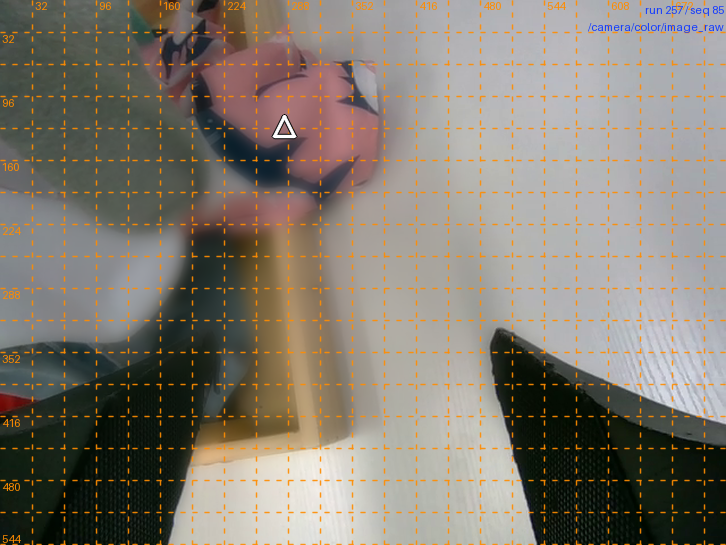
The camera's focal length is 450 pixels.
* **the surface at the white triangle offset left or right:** 5.8 cm to the left
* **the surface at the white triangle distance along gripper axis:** 23.6 cm
